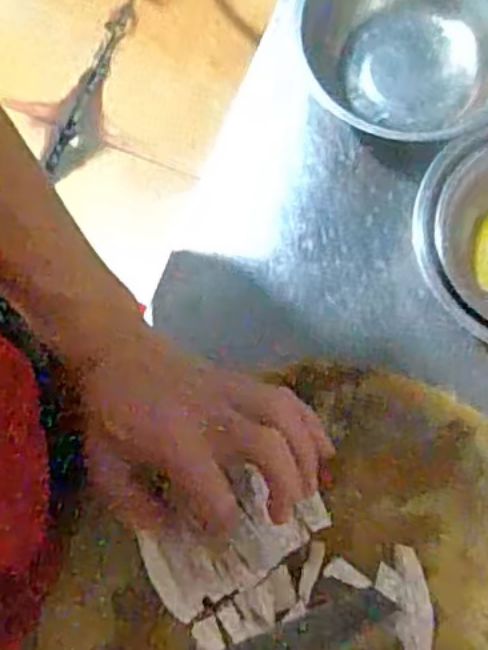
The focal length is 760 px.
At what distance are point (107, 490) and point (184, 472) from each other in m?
0.046

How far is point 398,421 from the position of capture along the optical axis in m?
0.499

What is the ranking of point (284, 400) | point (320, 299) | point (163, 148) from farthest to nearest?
point (163, 148) → point (320, 299) → point (284, 400)

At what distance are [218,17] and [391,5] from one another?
3.611 ft

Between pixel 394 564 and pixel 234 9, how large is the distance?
156.2 centimetres

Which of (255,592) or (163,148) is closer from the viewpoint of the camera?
(255,592)

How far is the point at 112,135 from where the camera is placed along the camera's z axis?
62.91 inches

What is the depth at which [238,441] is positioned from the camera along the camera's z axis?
459 mm

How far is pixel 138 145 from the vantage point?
5.256 feet

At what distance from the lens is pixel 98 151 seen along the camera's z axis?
5.263ft

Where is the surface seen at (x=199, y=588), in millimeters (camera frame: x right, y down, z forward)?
(-27, 162, 480)

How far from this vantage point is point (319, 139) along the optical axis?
61.8 centimetres

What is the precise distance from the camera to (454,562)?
0.475m

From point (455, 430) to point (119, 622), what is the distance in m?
0.243

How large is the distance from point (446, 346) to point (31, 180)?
0.344 meters

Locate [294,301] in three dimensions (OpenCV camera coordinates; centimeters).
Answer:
(4.1, -1.9, 61.6)

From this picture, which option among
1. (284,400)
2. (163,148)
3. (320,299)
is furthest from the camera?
(163,148)

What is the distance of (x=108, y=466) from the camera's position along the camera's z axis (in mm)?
458

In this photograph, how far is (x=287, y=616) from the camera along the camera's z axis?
0.475 m

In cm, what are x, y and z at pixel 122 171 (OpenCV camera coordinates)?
(-25.8, -32.8, 162.1)

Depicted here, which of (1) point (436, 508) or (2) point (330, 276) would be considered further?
(2) point (330, 276)

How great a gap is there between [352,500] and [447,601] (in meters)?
0.084

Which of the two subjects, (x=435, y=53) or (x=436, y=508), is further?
(x=435, y=53)
